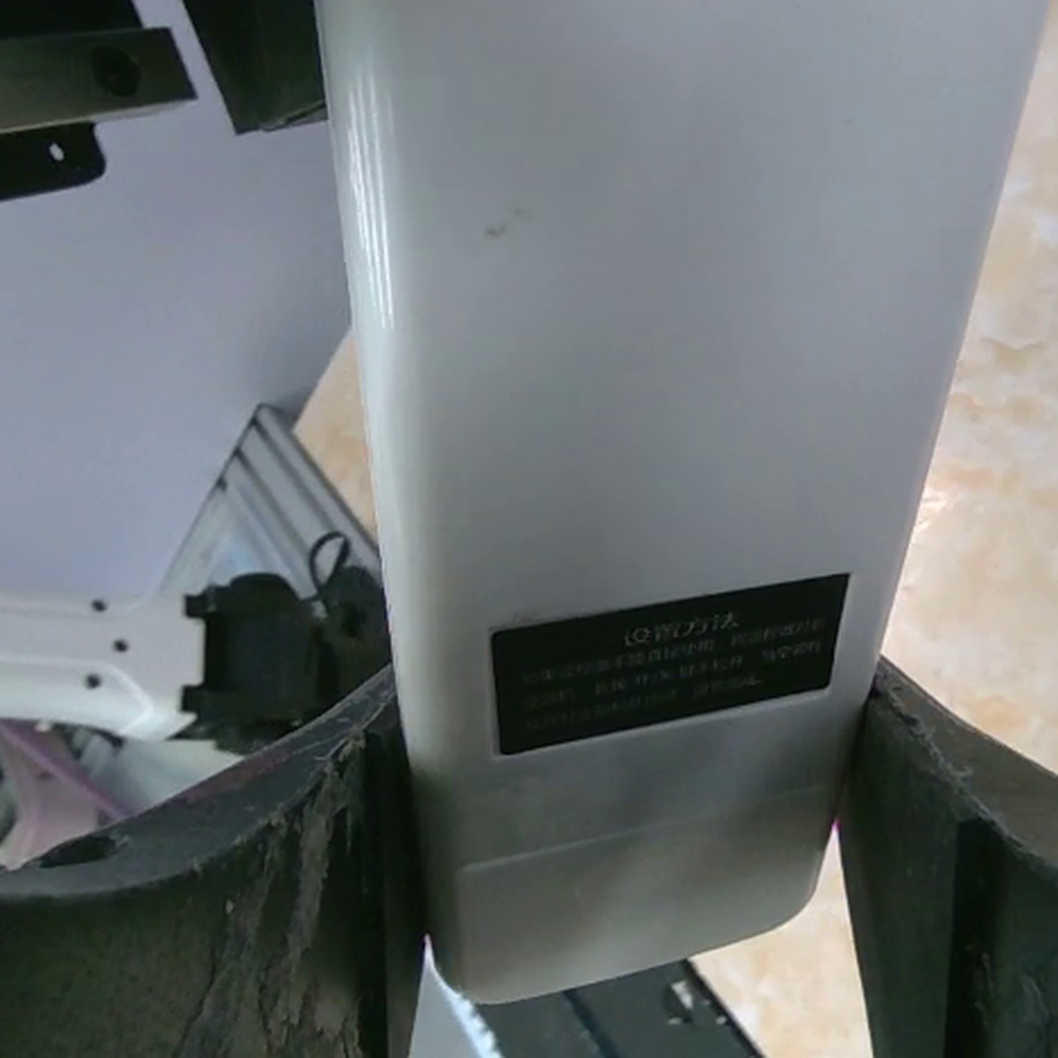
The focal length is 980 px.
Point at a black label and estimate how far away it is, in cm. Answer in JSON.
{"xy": [670, 663], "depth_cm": 9.9}
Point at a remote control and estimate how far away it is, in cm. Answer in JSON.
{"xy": [661, 426], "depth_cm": 8.3}
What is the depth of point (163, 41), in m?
0.13
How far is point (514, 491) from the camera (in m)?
0.08
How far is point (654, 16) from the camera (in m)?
0.07
